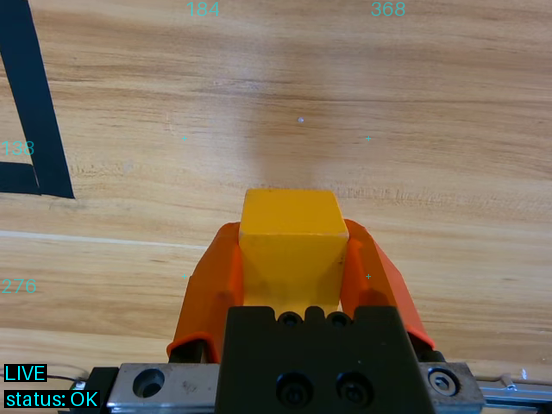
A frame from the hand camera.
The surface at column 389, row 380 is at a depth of 66mm.
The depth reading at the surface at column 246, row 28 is 156mm.
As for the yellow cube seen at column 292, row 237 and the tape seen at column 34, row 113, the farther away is the tape.
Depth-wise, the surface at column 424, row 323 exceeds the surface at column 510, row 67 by 87mm.
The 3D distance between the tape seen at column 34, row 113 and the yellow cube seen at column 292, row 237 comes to 158mm.
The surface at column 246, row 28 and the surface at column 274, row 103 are 36mm apart.
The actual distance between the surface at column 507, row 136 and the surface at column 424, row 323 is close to 141mm.
